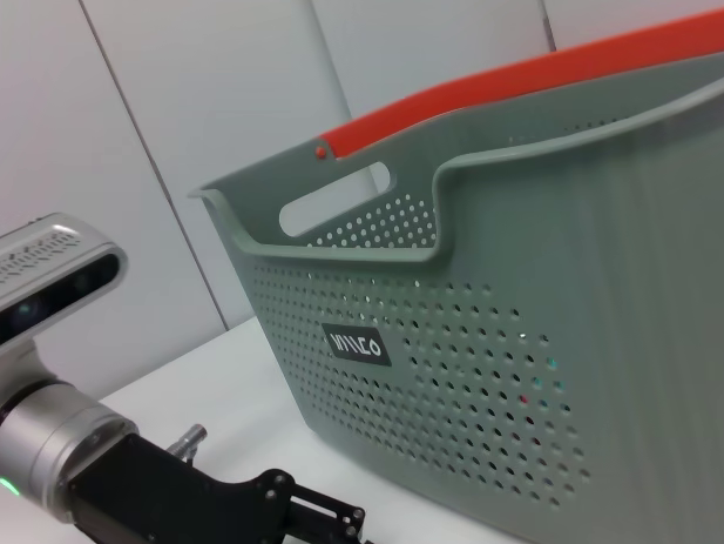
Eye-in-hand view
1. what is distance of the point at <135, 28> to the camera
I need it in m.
0.758 meters
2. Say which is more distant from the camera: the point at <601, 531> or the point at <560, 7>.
the point at <560, 7>
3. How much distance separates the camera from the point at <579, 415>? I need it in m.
0.276 meters
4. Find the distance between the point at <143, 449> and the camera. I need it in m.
0.363 meters
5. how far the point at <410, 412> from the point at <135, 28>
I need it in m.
0.575 meters
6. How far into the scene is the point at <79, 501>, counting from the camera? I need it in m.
0.344 meters
